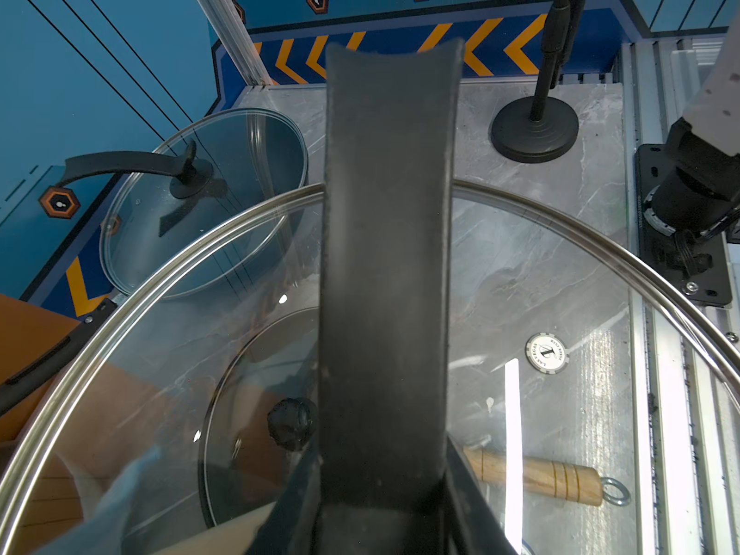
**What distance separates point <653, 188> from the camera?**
Relative to the camera, point <653, 188> sits at a depth of 0.34 metres.

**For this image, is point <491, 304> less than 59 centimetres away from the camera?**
yes

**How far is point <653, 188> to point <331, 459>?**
The actual distance between point <653, 188> and point <331, 459> is close to 0.45 metres.

